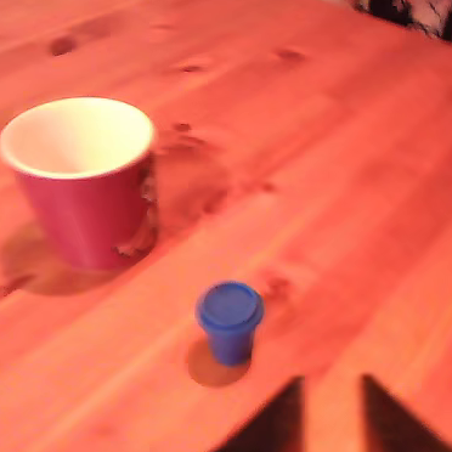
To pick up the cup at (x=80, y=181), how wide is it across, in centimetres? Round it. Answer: 8 cm
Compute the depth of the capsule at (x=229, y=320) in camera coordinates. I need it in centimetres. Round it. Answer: 29 cm
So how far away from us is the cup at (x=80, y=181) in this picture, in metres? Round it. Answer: 0.29 m
